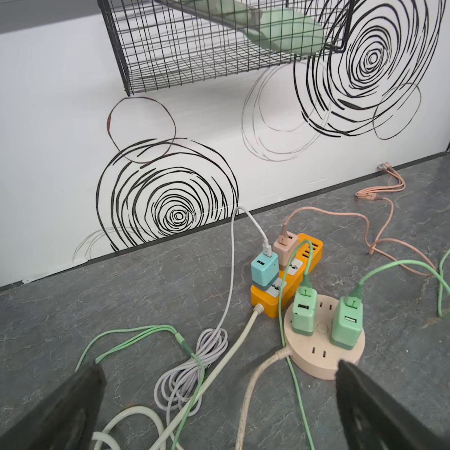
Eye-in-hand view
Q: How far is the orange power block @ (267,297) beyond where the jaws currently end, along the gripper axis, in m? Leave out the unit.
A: 0.234
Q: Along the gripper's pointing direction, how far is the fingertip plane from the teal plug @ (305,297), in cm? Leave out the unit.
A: 18.6
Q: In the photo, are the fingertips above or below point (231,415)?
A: above
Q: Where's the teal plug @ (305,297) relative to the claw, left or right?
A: right
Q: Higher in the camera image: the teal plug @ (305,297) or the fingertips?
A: the teal plug @ (305,297)
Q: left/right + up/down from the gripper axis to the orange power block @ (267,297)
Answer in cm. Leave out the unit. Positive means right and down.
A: (+7.7, +16.9)
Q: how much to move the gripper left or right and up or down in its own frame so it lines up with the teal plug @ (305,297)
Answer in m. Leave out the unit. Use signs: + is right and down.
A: (+0.112, +0.128)
